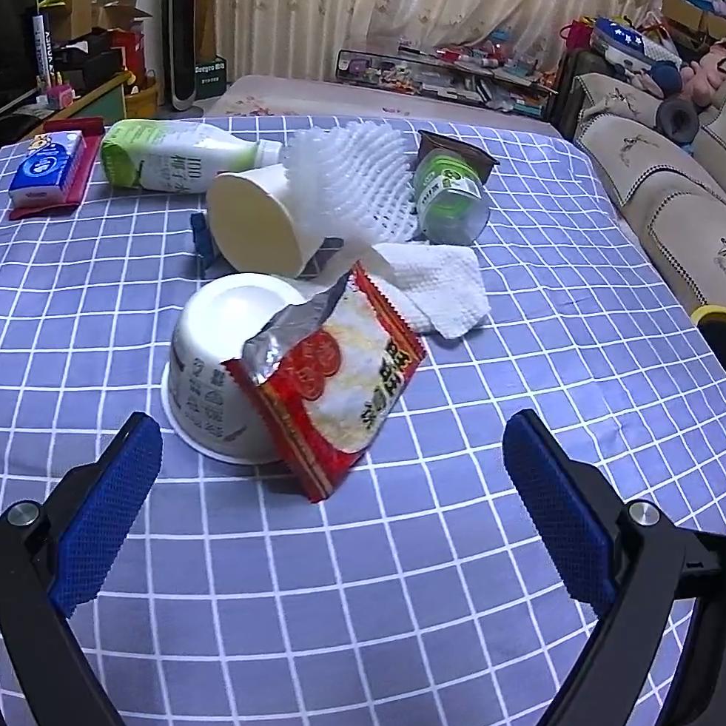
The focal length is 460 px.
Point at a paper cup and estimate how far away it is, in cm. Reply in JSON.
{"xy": [258, 235], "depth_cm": 26.7}
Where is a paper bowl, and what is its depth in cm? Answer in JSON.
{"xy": [209, 412], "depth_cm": 18.8}
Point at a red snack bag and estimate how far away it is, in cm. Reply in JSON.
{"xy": [324, 372], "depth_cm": 18.5}
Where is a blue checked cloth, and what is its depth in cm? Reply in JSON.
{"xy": [398, 623], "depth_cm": 15.0}
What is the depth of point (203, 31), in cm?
222.3
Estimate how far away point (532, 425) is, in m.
0.095
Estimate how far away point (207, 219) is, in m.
0.286
